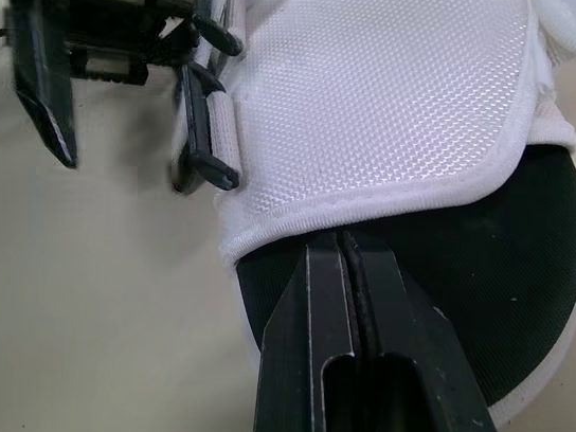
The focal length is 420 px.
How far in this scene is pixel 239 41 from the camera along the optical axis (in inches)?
5.40

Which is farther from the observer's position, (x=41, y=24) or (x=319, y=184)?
(x=41, y=24)

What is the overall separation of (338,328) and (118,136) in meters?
0.150

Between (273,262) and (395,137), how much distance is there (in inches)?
1.74

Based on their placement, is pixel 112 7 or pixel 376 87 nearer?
pixel 376 87

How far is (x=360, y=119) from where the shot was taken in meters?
0.110

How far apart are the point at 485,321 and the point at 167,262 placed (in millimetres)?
95

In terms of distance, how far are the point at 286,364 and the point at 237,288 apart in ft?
0.201

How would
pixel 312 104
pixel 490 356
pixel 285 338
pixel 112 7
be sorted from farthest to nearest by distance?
pixel 112 7
pixel 312 104
pixel 490 356
pixel 285 338

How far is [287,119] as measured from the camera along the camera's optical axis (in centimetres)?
12.1

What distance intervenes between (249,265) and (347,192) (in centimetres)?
3.3

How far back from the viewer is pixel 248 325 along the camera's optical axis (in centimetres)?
11.3

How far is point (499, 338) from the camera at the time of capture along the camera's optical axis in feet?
0.288

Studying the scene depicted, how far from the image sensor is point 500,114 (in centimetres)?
9.8

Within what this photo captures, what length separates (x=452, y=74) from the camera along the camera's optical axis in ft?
0.350

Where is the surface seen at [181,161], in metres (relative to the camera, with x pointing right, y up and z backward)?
(-0.034, 0.017, -0.135)

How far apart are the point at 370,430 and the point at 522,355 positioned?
0.046 metres

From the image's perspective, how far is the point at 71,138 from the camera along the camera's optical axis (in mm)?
144

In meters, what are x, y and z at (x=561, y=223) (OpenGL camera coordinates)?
(0.066, -0.002, -0.096)

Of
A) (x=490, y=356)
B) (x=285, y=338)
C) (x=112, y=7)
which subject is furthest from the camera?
(x=112, y=7)

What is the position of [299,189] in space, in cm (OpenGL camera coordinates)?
(0.3, 0.7, -10.7)

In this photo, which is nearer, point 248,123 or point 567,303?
point 567,303

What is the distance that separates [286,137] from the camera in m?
0.119
